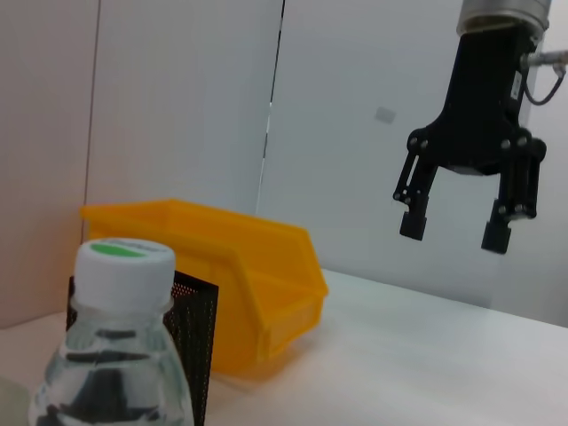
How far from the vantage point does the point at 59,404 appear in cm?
17.1

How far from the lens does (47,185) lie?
530 millimetres

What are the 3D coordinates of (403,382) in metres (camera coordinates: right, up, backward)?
(0.119, -0.159, -0.517)

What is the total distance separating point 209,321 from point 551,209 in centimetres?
211.0

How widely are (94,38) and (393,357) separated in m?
0.45

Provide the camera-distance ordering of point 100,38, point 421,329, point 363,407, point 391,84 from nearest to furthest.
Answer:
1. point 363,407
2. point 100,38
3. point 421,329
4. point 391,84

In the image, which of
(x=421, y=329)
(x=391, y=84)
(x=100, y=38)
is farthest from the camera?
(x=391, y=84)

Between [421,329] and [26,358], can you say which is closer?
[26,358]

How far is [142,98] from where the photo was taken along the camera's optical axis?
62.5cm

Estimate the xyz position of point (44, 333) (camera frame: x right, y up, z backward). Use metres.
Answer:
(-0.223, -0.114, -0.524)

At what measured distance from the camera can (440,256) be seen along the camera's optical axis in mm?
831

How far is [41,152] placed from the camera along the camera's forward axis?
51.5 centimetres

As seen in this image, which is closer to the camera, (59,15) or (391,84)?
(59,15)

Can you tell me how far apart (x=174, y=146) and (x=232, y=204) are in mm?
186

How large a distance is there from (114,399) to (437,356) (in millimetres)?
484

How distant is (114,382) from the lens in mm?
173

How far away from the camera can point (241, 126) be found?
835mm

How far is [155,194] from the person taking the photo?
0.68 m

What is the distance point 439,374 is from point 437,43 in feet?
1.61

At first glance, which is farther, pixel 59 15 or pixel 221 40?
pixel 221 40

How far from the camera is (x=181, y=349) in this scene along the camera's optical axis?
353mm

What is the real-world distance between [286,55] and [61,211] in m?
0.48

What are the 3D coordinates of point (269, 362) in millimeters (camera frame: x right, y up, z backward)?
(-8, -142, -520)
